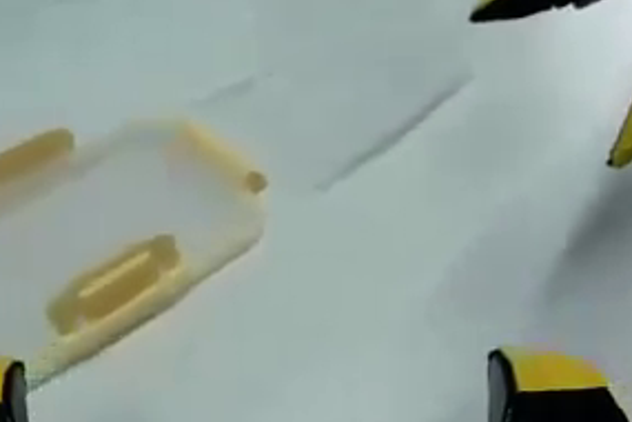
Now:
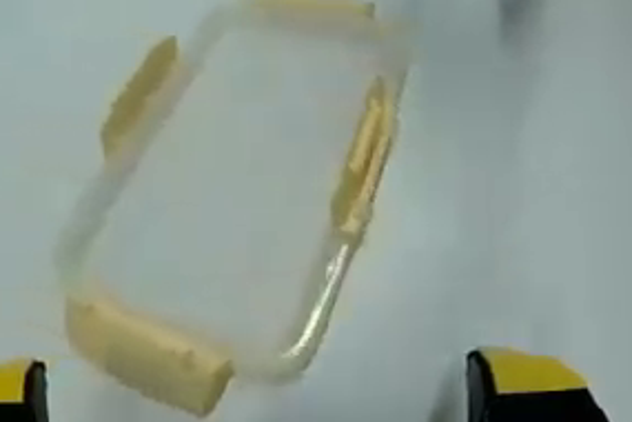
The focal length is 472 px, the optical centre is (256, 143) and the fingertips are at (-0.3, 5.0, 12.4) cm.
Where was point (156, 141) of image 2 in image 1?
[24, 208]
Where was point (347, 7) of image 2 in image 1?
[235, 169]
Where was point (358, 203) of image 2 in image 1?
[90, 328]
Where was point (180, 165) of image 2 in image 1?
[21, 231]
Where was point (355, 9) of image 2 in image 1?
[240, 174]
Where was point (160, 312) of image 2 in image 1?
out of view
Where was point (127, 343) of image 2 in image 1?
out of view
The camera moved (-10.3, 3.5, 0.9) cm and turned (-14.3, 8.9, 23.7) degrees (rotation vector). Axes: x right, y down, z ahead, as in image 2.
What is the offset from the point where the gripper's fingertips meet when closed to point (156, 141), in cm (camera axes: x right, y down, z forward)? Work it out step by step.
Same point in image 1: (24, 208)
Lens distortion: too large to triangulate
Depth by eye ~ 21.1 cm
Right of the camera = (x - centre x) * depth / focal length = (156 - 256) * 21.1 / 472 = -4.5 cm
Down from the camera = (y - centre y) * depth / focal length = (141 - 143) * 21.1 / 472 = -0.1 cm
Offset = (right, down, depth) - fingertips = (-4.5, -0.1, 21.1) - (-0.3, 5.0, 12.4) = (-4.2, -5.1, 8.7) cm
Between the fingers? no
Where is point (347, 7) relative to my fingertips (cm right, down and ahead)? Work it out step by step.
Same point in image 1: (235, 169)
Lens distortion: small
Without the rotation = (235, 169) rotated by (14.3, -8.9, -23.7) degrees = (149, 75)
Parallax in x = 149 - 347 = -198 px
Pixels from centre = 149 - 256 = -107 px
Depth = (focal length * move right - pixels from centre * move ahead) / parallax = (472 * (-10.3) - (-107) * 0.9) / (-198) = (-4861.6 - (-96.3)) / (-198) = -4765.3 / (-198) = 24.1 cm
Right of the camera ~ 4.8 cm
Down from the camera ~ -7.2 cm
Offset = (right, down, depth) - fingertips = (4.8, -7.2, 24.1) - (-0.3, 5.0, 12.4) = (5.1, -12.2, 11.7) cm
Between the fingers? no
